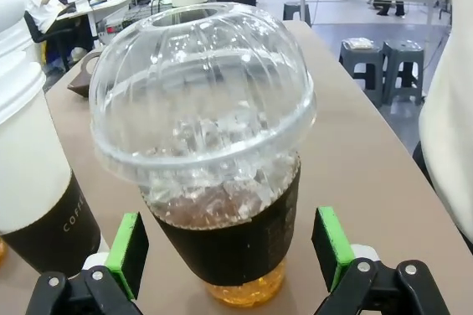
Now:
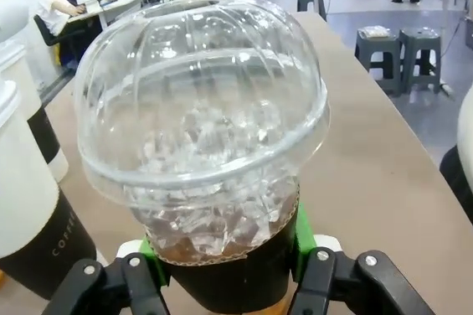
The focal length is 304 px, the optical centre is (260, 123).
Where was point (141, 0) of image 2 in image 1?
[130, 2]
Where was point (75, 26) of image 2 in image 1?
[63, 24]
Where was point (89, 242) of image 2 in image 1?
[93, 222]
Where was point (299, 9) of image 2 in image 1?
[285, 18]
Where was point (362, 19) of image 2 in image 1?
[347, 31]
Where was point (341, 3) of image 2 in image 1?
[327, 14]
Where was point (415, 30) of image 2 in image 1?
[399, 43]
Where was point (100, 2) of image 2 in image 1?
[89, 1]
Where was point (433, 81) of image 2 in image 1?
[414, 93]
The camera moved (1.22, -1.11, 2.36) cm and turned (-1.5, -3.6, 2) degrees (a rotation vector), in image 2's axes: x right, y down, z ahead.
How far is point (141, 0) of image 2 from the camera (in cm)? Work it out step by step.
In image 1: (130, 2)
Lens distortion: too large to triangulate
Estimated depth ≈ 224.6 cm
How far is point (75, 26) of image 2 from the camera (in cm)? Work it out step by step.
In image 1: (63, 24)
Lens distortion: too large to triangulate
Estimated depth ≈ 235.0 cm
